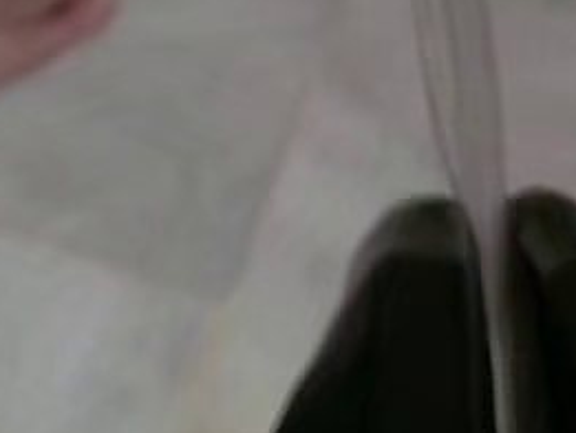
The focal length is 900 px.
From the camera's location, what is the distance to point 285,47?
0.626 meters

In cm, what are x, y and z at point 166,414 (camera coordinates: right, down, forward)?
(-8.4, 13.7, 65.5)

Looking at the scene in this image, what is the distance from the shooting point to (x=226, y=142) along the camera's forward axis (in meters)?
0.639

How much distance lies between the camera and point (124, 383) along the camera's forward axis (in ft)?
2.161

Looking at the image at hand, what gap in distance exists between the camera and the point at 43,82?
2.159 feet

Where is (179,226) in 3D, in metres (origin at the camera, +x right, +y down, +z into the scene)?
(-0.075, 0.005, 0.648)

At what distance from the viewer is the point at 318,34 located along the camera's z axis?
2.030 ft

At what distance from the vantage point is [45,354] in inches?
26.19

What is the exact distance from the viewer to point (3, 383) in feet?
2.198

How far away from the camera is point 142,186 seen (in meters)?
0.650

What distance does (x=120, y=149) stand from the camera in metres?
0.651
